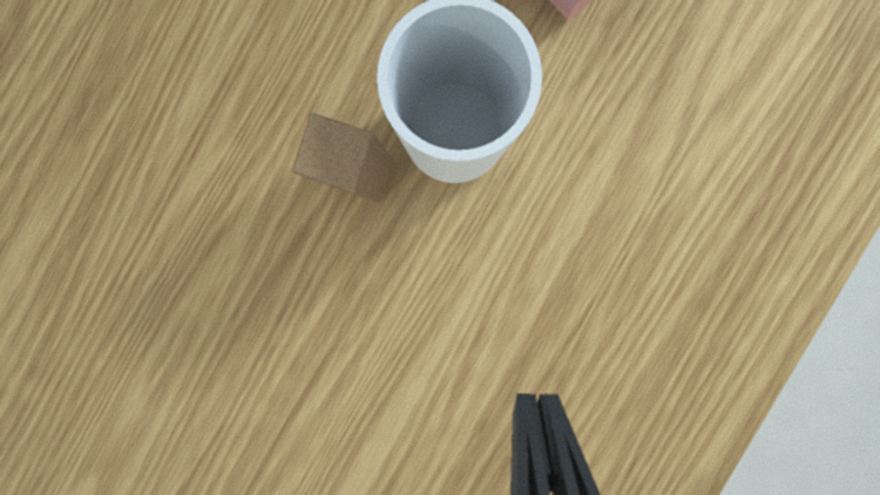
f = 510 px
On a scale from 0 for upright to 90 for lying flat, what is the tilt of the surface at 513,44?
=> 1°
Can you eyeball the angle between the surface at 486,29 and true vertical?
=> 0°
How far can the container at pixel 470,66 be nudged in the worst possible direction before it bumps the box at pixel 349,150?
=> 0.8 centimetres
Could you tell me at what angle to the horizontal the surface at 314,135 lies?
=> 0°
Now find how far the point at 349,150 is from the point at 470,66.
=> 7.8 centimetres
